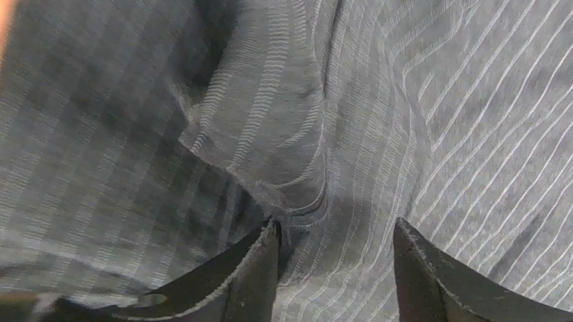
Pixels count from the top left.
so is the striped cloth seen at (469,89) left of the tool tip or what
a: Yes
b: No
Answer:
b
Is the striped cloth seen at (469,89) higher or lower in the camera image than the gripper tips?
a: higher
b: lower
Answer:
a
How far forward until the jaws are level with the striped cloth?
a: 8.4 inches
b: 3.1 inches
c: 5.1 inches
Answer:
b
